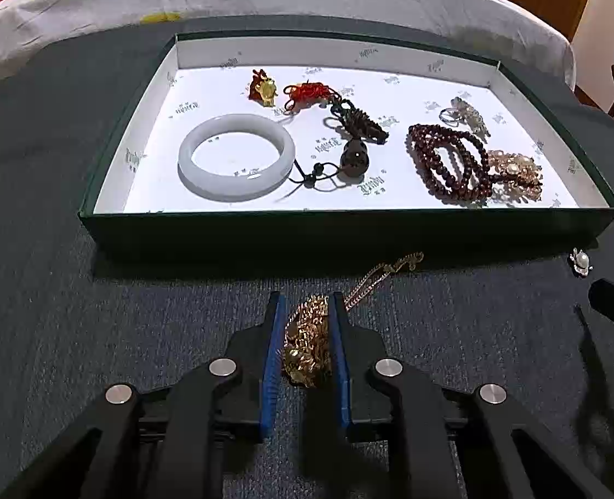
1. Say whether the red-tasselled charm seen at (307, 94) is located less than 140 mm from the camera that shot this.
no
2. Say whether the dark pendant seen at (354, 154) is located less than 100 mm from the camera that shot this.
no
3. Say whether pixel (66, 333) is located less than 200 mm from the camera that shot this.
yes
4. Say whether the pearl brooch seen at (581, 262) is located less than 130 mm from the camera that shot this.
no
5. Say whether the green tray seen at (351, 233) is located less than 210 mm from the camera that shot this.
yes
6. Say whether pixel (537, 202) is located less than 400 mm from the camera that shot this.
yes
